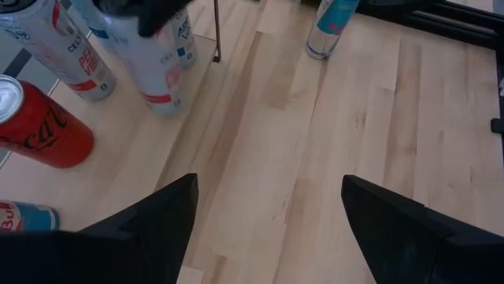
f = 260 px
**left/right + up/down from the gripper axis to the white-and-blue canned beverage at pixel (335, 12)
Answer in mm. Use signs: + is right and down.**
[109, -111]

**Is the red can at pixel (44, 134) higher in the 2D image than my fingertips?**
yes

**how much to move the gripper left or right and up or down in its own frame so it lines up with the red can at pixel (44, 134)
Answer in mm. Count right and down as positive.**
[-223, 22]

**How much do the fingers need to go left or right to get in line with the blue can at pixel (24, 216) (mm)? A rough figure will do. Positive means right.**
-244

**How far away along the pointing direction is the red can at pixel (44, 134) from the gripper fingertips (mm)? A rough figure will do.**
147

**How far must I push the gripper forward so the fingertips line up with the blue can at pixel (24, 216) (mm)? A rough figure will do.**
118

